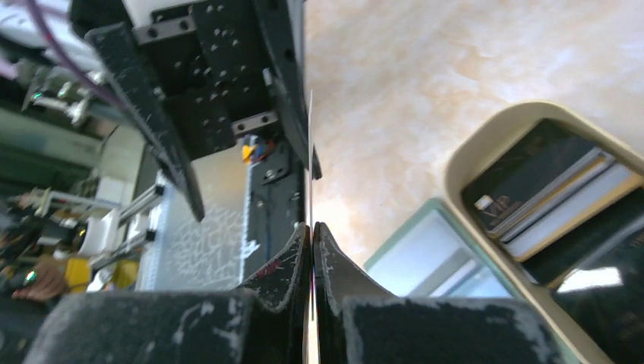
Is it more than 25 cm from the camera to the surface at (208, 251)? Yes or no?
yes
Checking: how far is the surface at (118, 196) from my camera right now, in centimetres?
approx. 397.0 cm
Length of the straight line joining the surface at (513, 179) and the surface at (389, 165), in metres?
approx. 0.141 m
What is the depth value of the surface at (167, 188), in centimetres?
approx. 82.8 cm
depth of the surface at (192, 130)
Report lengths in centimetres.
approx. 23.4 cm
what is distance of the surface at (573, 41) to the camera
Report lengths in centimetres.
approx. 26.6 cm
